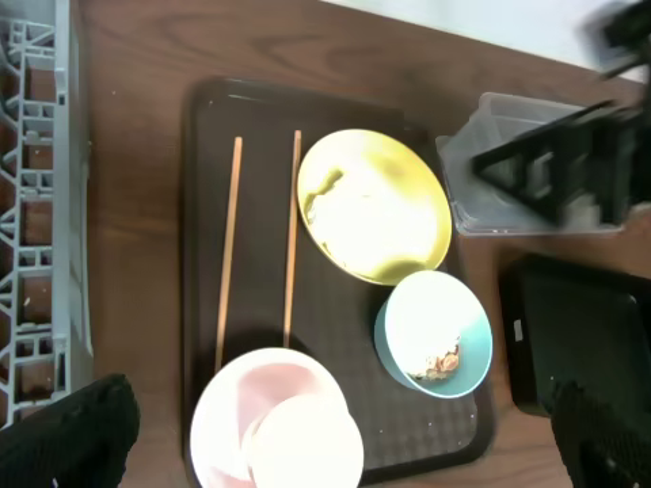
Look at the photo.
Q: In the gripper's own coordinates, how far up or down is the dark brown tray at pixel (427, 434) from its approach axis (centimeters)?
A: 27.7 centimeters down
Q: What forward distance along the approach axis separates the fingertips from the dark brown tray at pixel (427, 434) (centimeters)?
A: 22.8 centimeters
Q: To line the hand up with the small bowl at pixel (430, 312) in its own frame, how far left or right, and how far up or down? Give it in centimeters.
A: 9.3 centimeters to the right, then 19.7 centimeters down
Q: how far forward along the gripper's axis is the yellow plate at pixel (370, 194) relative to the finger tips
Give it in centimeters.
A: 39.7 centimeters
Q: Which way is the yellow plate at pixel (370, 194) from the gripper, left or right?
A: Right
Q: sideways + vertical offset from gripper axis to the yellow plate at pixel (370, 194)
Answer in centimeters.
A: 3.2 centimeters to the right, then 9.5 centimeters down
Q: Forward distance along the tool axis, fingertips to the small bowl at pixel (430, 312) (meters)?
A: 0.316 meters
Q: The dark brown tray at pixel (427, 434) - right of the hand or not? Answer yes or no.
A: Yes
